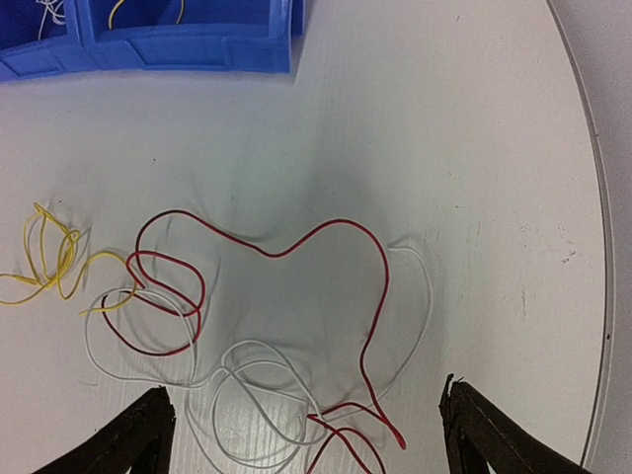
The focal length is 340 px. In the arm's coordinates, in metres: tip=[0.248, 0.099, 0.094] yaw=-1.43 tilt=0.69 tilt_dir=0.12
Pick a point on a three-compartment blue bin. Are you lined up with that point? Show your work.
Three-compartment blue bin: pixel (220, 35)
Where the gripper would land if it went straight down: (305, 365)
Error right in the image ≈ -0.049 m
Error up in the image ≈ 0.193 m
Image right, in the arm's axes = (cos(yaw), sin(yaw)) = (cos(-1.43), sin(-1.43)) = (0.140, -0.990)
Image up, in the arm's axes = (-sin(yaw), cos(yaw)) = (0.990, 0.140)
Move = error right × image right + error up × image up = -0.049 × (0.140, -0.990) + 0.193 × (0.990, 0.140) = (0.184, 0.076) m
New position = tip + move = (0.248, 0.099) + (0.184, 0.076) = (0.432, 0.175) m
Length of the move = √(0.184² + 0.076²) = 0.199 m
Lined up (within 0.02 m)? 0.199 ≥ 0.02, so no
